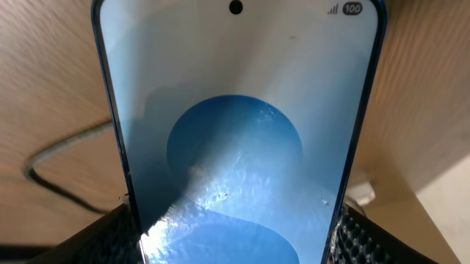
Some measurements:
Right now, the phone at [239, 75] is 58 millimeters from the gripper tips.
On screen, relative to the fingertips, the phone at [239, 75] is higher.
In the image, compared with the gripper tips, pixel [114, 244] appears lower.
